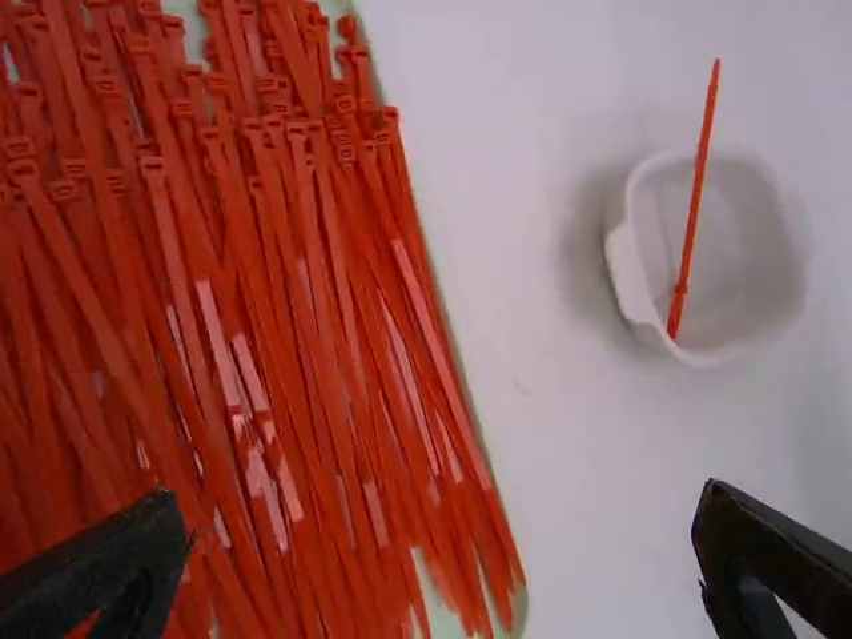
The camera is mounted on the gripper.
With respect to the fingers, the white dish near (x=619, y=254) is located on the right.
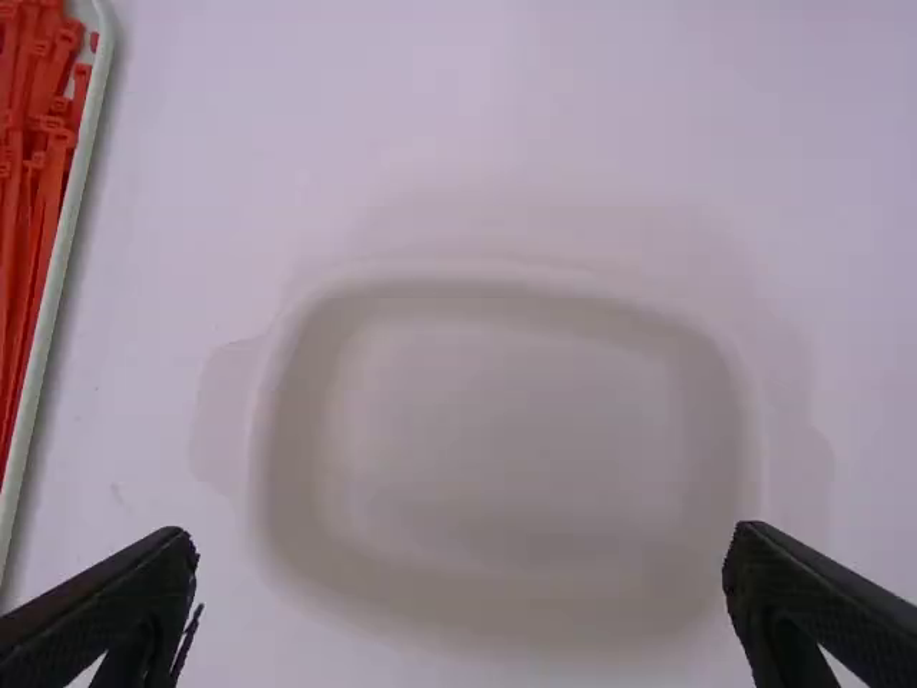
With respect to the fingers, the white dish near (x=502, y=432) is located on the right.
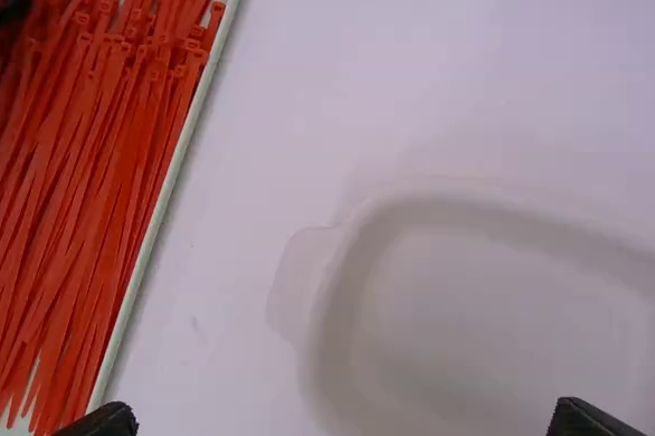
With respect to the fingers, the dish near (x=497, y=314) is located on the right.
